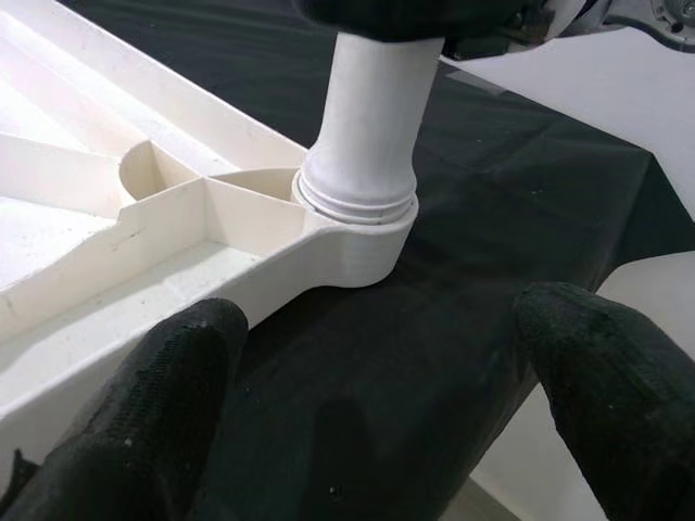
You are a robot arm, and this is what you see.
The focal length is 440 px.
1. Find the distance between point <87, 332> and point <95, 103>. (Unit: m)
0.144
2. What's the distance to point <588, 450> from the camera position? (Unit: m)
0.073
3. Say the depth of the corner socket at <353, 207>. (Unit: m)
0.177
4. In this image, is point <205, 420> over 0.04m away from the camera?
Yes.
5. Can you tell if point <563, 363> is more than 0.16m away from the camera?
No.
